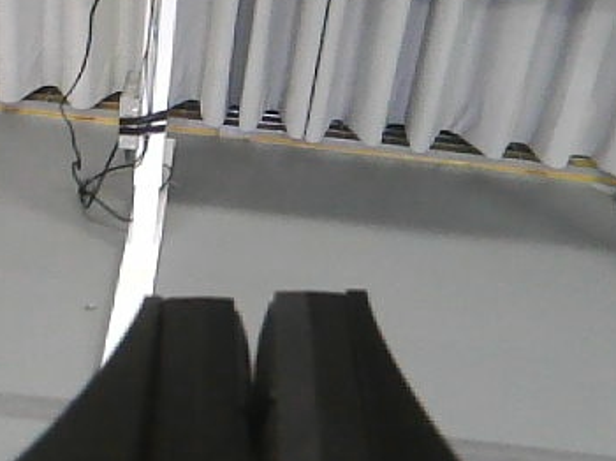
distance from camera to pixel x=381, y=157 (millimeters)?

approximately 1966 mm

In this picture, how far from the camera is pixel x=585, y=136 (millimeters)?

approximately 2009 mm

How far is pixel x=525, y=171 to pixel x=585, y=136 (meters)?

approximately 0.157 m

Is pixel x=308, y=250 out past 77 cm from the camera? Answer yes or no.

yes

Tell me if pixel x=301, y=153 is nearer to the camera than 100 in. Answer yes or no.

yes

